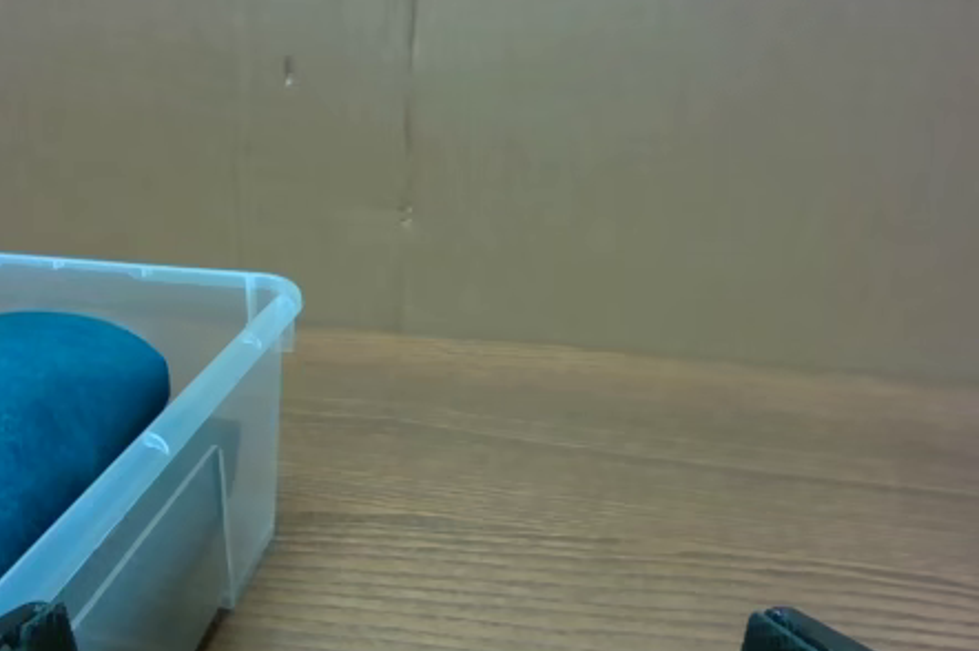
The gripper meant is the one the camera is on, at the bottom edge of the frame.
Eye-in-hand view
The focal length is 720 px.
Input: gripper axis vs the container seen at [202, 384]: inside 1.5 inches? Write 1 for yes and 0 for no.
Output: 0
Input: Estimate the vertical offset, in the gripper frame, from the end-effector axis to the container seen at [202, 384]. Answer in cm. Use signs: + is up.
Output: -3.8
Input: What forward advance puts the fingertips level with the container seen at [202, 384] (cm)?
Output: 16.3
